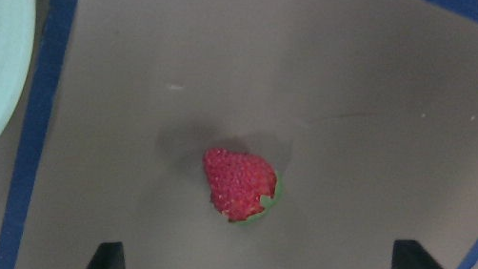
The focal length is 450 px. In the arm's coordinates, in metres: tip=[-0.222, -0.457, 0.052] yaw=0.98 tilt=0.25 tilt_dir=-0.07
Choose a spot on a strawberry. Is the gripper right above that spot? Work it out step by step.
Strawberry: pixel (243, 181)
Where the gripper would land: (241, 199)
Gap right in the image ≈ 0.001 m
Gap up in the image ≈ 0.007 m
Image right, in the arm's axes = (cos(yaw), sin(yaw)) = (cos(0.98), sin(0.98)) = (0.557, 0.830)
Image up, in the arm's axes = (-sin(yaw), cos(yaw)) = (-0.830, 0.557)
Move = gap right * image right + gap up * image up = 0.001 * (0.557, 0.830) + 0.007 * (-0.830, 0.557) = (-0.005, 0.005) m
Target = tip + move = (-0.222, -0.457) + (-0.005, 0.005) = (-0.227, -0.452) m
Distance to move = sqrt((-0.005)^2 + 0.005^2) = 0.007 m
Lined up (within 0.02 m)? 0.007 < 0.02, so yes
